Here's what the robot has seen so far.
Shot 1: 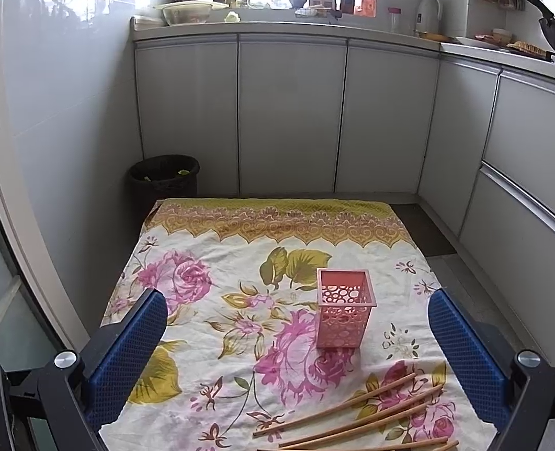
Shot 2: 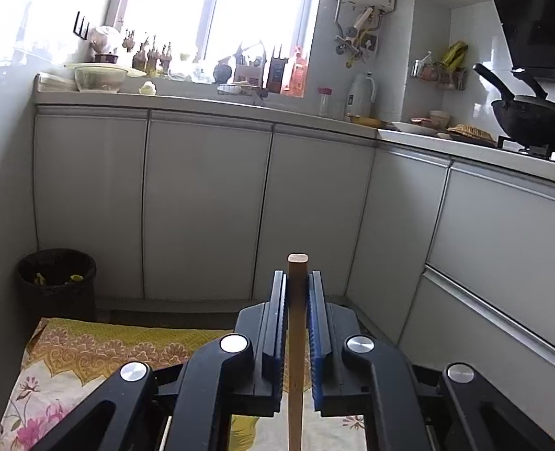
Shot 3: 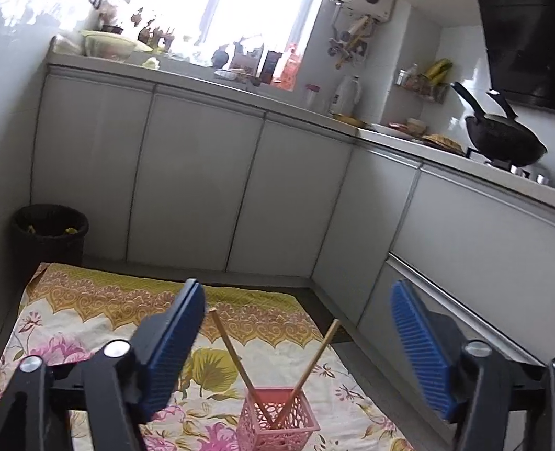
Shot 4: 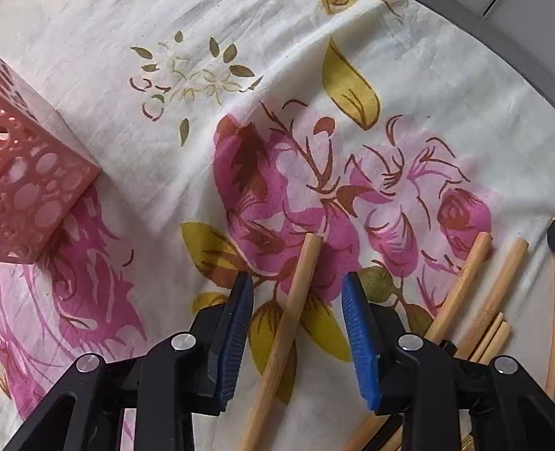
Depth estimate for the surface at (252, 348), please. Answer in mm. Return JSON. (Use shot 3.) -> {"value_mm": 582}
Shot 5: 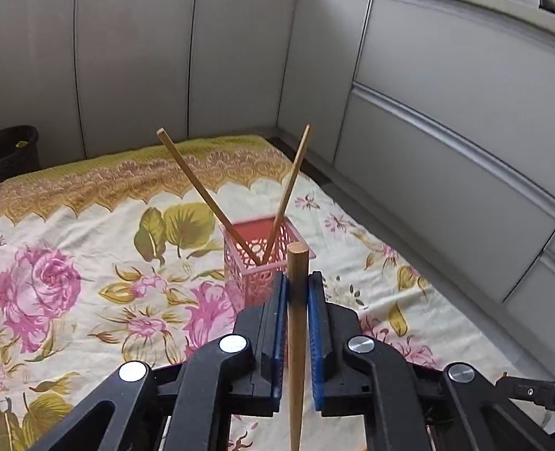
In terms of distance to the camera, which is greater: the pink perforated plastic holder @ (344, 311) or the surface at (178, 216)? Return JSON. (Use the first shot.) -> {"value": "surface at (178, 216)"}
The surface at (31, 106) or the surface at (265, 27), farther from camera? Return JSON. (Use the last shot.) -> {"value": "surface at (265, 27)"}
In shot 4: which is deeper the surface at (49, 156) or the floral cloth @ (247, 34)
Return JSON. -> {"value": "floral cloth @ (247, 34)"}
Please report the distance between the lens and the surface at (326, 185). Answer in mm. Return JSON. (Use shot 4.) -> {"value_mm": 143}
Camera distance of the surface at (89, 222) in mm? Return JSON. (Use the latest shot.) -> {"value_mm": 440}
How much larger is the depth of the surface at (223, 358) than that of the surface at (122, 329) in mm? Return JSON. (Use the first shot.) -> {"value_mm": 354}
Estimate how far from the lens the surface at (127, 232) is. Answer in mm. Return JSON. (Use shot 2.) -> {"value_mm": 980}
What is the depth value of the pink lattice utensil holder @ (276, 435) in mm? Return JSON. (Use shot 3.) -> {"value_mm": 315}
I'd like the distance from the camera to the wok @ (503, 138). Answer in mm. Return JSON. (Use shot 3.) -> {"value_mm": 822}
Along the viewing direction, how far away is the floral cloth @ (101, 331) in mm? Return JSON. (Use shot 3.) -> {"value_mm": 476}
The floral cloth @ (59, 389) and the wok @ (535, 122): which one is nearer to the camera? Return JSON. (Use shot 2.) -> {"value": "floral cloth"}
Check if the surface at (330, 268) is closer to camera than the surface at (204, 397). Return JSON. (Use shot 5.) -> {"value": false}
